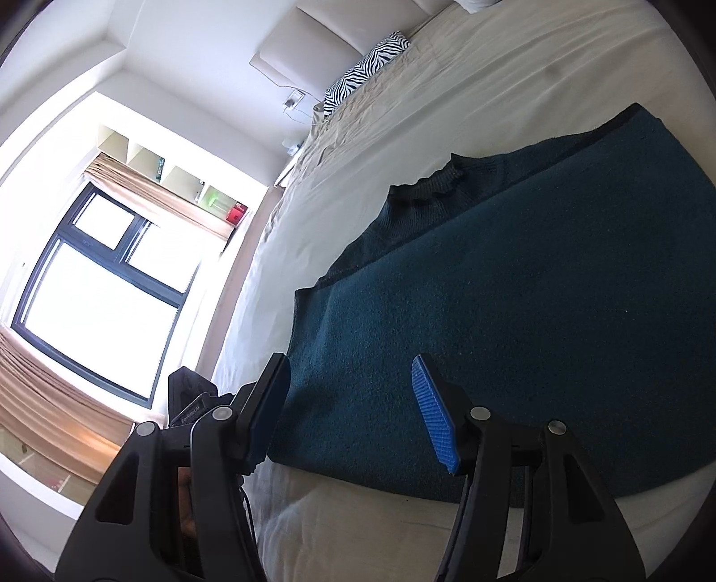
Distance from camera: which is greater, the spot at pixel (385, 515) or the spot at pixel (320, 463)?
A. the spot at pixel (320, 463) B. the spot at pixel (385, 515)
A.
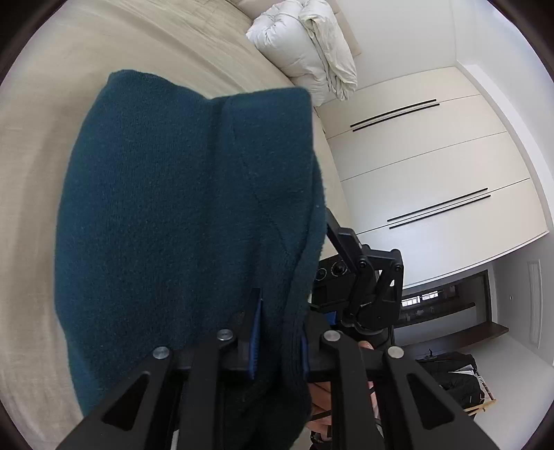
Distance from camera: which is greater, the spot at pixel (106, 284) or the spot at pixel (386, 205)?
A. the spot at pixel (386, 205) B. the spot at pixel (106, 284)
A.
